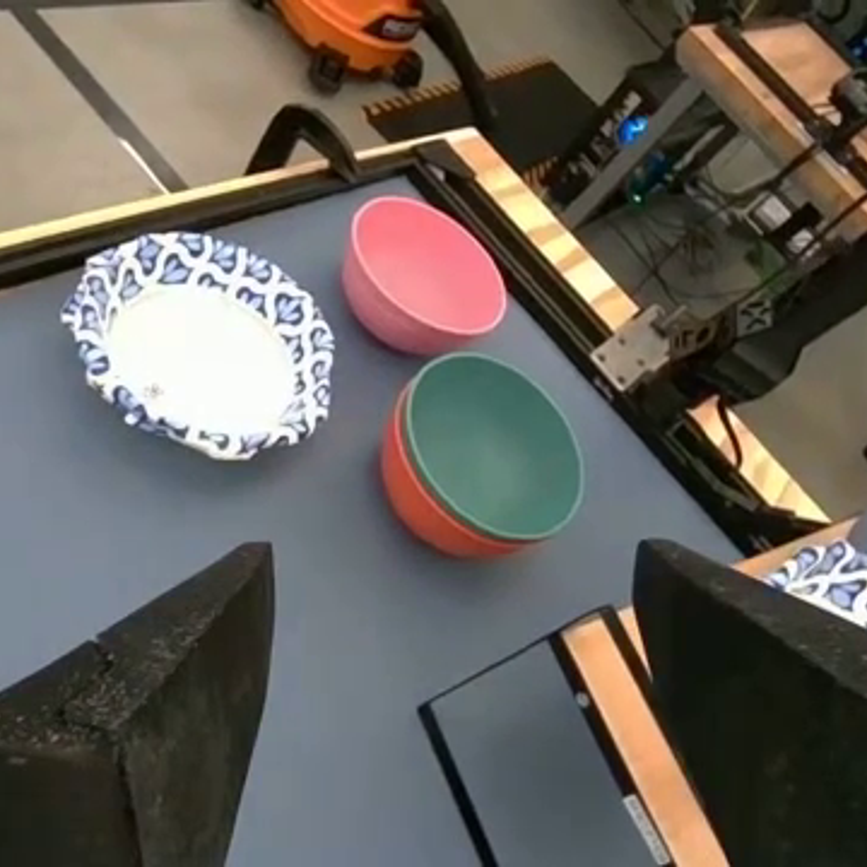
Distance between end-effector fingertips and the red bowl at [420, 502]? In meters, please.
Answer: approx. 0.430 m
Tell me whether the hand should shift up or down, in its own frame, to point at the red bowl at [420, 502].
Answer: down
